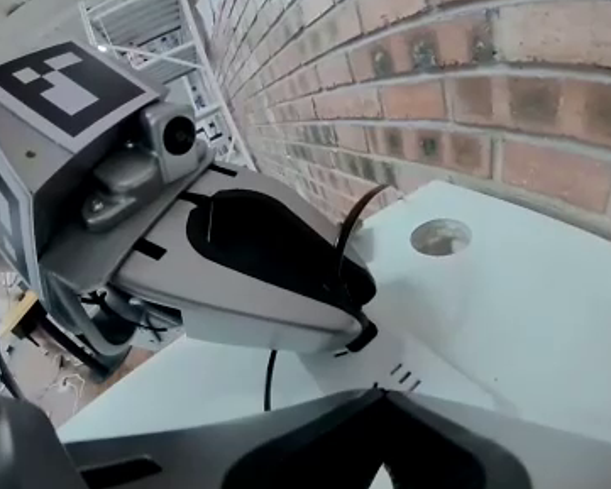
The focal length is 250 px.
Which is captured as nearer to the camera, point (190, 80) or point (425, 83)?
point (425, 83)

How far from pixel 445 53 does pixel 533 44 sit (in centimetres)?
9.4

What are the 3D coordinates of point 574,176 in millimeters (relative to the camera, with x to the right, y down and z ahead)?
(215, -63, 131)

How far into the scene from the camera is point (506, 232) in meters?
0.178

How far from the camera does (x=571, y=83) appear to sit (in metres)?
0.103

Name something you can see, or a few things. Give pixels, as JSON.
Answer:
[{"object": "white power strip", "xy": [418, 379]}]

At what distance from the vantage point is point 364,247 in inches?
9.66

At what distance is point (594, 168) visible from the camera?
0.365 feet

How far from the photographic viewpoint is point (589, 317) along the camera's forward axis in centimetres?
9.0

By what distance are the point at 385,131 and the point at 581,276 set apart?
0.325 meters

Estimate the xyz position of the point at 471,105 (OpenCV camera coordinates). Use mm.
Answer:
(155, -145, 201)

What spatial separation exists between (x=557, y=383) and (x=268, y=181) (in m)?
0.200

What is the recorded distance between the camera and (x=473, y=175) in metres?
0.242

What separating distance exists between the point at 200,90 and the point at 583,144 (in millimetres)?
2367

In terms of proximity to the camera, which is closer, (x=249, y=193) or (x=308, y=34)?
(x=249, y=193)

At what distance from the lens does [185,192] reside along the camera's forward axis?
0.402ft

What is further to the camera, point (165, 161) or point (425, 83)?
point (425, 83)

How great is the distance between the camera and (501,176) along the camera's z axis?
206mm
